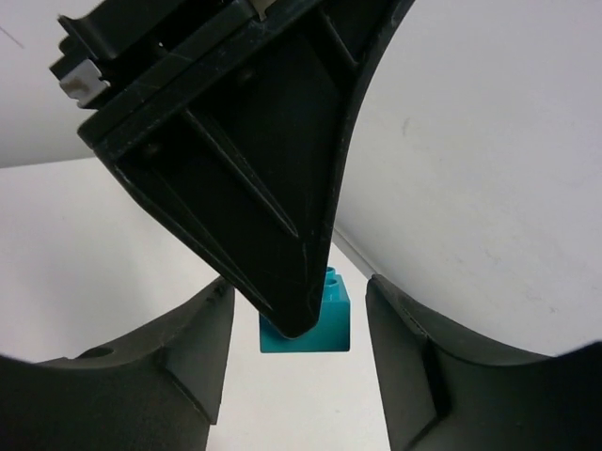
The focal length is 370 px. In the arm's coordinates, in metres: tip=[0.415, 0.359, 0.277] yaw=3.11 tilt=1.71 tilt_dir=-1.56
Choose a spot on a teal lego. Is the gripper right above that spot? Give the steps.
Teal lego: pixel (331, 334)
Going straight down, the gripper lands: below the picture
Offset right in the picture ≈ 0.009 m
Offset up in the picture ≈ -0.026 m, after correcting for the viewing angle (in raw pixels, the point is above the landing spot)
Picture right, in the arm's axes = (cos(yaw), sin(yaw)) = (cos(3.11), sin(3.11)) = (-1.000, 0.032)
Picture up, in the arm's axes = (-sin(yaw), cos(yaw)) = (-0.032, -1.000)
Move = offset right · picture right + offset up · picture up = 0.009 · (-1.000, 0.032) + (-0.026) · (-0.032, -1.000) = (-0.008, 0.026) m
New position = tip + move = (0.415, 0.359) + (-0.008, 0.026) = (0.407, 0.385) m
Length of the move = √((-0.008)² + 0.026²) = 0.027 m
Lined up (within 0.02 m)? 0.027 ≥ 0.02, so no
